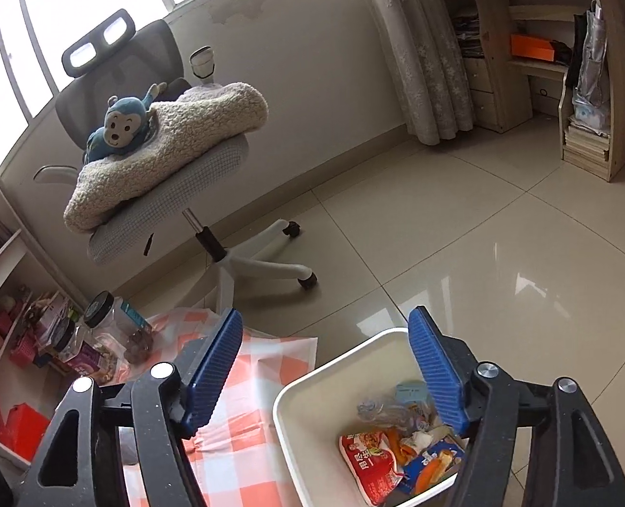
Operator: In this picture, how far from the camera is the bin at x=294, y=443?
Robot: 32.8cm
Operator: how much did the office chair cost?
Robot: the photo can't tell you what the chair cost.
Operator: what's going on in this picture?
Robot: a gripper with blue pads is held over a room with a tiled floor, where there's a bin with wrappers in it, a checked cloth, some jars and an office chair with a blue monkey toy on it.
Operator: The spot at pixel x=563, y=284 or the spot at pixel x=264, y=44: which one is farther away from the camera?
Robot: the spot at pixel x=264, y=44
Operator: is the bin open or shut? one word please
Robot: open
